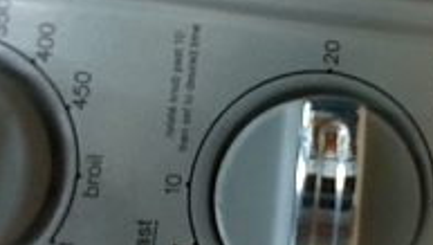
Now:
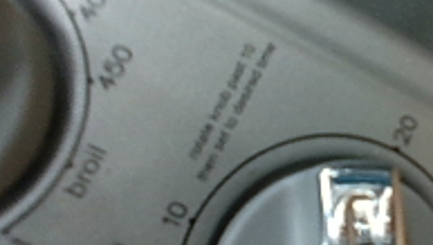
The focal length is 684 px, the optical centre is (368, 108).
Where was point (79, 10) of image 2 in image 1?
[37, 56]
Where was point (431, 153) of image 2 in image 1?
[361, 64]
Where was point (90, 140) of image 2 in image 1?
[86, 152]
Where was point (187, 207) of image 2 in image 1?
[180, 176]
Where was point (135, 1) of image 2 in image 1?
[73, 31]
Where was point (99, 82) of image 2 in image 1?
[75, 105]
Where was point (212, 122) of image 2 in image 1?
[173, 104]
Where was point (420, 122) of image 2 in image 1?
[342, 42]
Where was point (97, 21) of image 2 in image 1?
[54, 59]
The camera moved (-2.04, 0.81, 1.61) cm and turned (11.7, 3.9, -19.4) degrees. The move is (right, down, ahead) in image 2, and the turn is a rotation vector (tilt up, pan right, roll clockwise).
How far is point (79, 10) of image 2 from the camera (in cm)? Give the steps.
Match in image 1: (37, 56)
Lens distortion: small
Corrected for the turn = (37, 56) rotated by (-11.7, -3.9, 19.4) degrees = (-4, 76)
Shift in x = -4 − 79 = -83 px
Pixels from centre = -4 − 368 = -372 px
Depth = (focal length × move right − pixels from centre × move ahead) ÷ shift = (684 × (-2.04) − (-372) × 1.61) ÷ (-83) = (-1395.36 − (-598.92)) ÷ (-83) = -796.44 ÷ (-83) = 9.6 cm
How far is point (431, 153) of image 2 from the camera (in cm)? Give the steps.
Match in image 1: (361, 64)
Lens distortion: small
Corrected for the turn = (361, 64) rotated by (-11.7, -3.9, 19.4) degrees = (306, 194)
Shift in x = 306 − 431 = -125 px
Pixels from centre = 306 − 368 = -62 px
Depth = (focal length × move right − pixels from centre × move ahead) ÷ shift = (684 × (-2.04) − (-62) × 1.61) ÷ (-125) = (-1395.36 − (-99.82)) ÷ (-125) = -1295.54 ÷ (-125) = 10.4 cm
